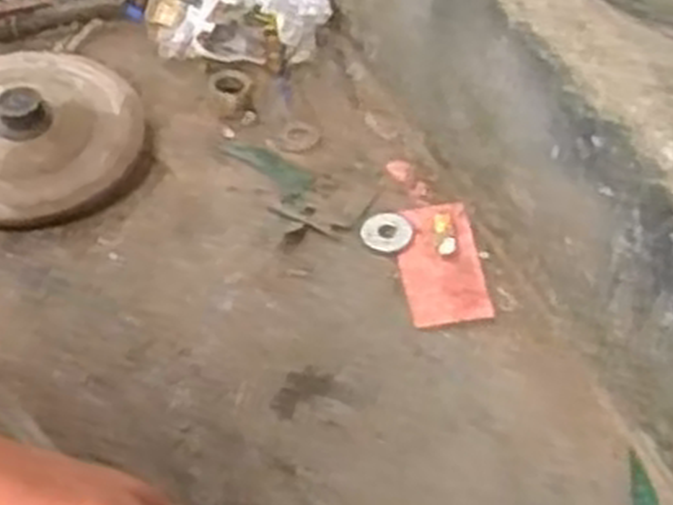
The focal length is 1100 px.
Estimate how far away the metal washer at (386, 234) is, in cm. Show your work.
Opposite edges: (358, 233), (414, 233)
Real size ~ 3.3 cm
Size in the image = 414 - 358 = 56 px
Depth = focal length * real size / size in the image = 1100 * 3.3 / 56 = 64.8 cm
